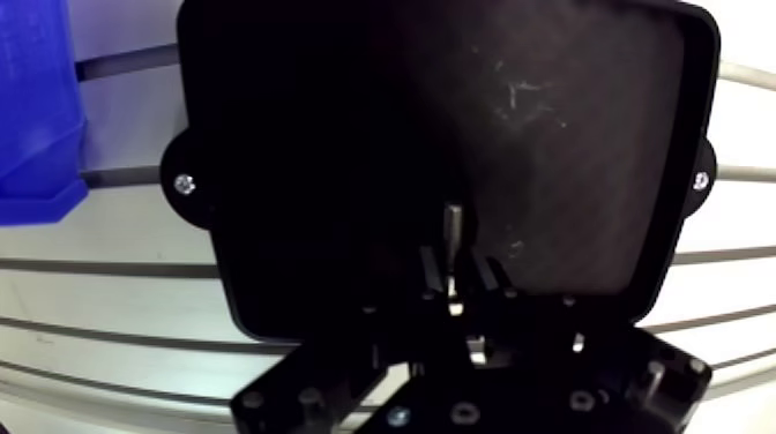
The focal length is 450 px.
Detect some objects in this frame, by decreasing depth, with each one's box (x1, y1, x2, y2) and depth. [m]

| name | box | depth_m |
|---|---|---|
| black plastic tray | [162, 0, 719, 338] | 0.158 |
| blue plastic bin | [0, 0, 88, 226] | 0.131 |

